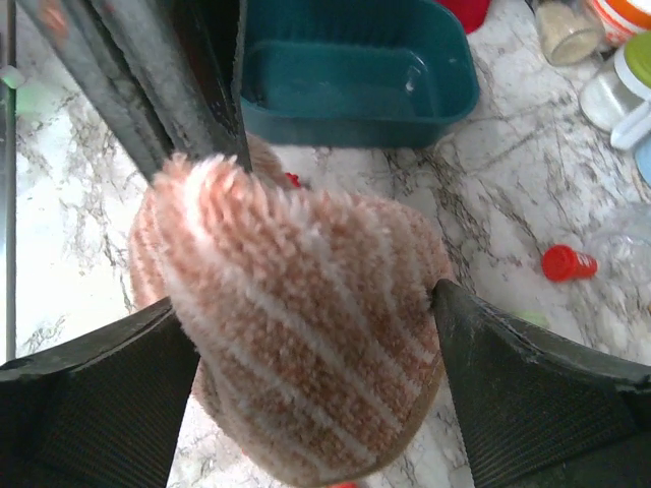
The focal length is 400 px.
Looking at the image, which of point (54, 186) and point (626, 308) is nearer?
point (54, 186)

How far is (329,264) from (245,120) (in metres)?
0.297

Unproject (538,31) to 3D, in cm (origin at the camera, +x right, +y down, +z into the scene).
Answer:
(27.4, -28.0, 51.4)

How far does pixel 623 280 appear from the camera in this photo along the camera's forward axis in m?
0.409

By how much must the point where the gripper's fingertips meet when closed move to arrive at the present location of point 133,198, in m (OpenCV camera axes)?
(-0.171, -0.061, 0.213)

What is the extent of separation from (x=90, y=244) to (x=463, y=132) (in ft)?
1.292

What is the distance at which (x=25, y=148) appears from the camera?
36.4 cm

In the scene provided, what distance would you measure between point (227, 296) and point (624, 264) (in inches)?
18.11

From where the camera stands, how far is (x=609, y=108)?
463 mm

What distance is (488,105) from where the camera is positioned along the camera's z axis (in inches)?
18.43

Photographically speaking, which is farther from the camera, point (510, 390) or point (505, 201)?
point (505, 201)

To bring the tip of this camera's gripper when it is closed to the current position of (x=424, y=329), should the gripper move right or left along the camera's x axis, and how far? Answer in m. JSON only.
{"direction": "right", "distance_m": 0.034}

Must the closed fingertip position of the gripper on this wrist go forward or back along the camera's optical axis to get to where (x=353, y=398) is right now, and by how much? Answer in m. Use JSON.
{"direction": "back", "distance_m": 0.022}

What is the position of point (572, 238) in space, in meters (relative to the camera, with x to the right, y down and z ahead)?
(0.258, -0.008, 0.418)

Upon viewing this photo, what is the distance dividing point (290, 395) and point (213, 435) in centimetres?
2.4

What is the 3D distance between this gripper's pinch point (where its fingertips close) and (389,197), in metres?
0.271

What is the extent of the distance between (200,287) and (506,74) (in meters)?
0.516

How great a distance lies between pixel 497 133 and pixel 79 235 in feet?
1.448

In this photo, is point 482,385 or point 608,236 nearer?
point 482,385

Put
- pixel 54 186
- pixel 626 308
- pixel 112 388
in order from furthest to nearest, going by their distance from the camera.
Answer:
1. pixel 626 308
2. pixel 54 186
3. pixel 112 388

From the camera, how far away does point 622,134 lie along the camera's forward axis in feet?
1.484

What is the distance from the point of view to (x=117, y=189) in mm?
364

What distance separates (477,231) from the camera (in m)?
0.404

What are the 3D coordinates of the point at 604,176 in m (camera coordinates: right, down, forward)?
(0.319, -0.081, 0.456)

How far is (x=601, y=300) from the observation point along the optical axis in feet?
1.300

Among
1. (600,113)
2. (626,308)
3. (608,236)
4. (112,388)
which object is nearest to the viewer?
(112,388)

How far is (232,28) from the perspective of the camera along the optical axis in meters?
0.097
